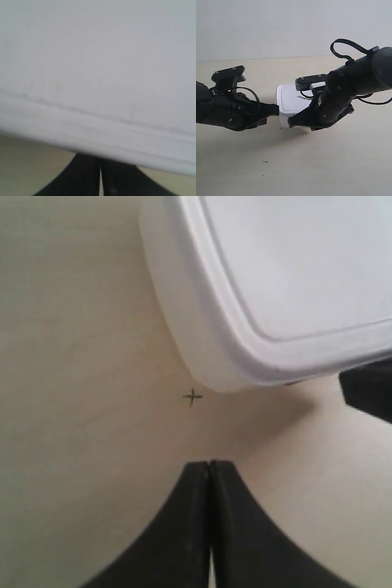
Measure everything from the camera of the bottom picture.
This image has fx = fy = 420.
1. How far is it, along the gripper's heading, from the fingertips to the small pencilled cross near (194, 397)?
101 millimetres
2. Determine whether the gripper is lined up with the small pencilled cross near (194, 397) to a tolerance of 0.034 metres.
yes
